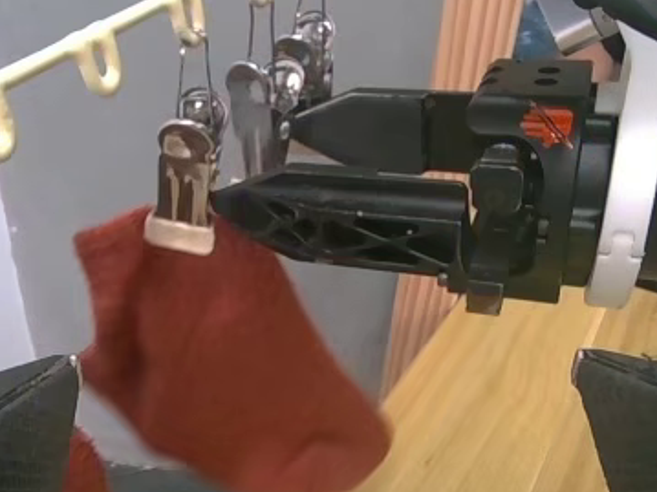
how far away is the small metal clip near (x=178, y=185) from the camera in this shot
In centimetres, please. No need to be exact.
20 cm
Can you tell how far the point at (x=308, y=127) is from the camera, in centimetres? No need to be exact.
24 cm
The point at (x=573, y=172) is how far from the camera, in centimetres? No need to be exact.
17 cm
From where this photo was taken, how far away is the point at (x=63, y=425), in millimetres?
92 mm
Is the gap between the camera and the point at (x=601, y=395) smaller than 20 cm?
Yes
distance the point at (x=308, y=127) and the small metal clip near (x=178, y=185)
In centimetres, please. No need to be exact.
6 cm
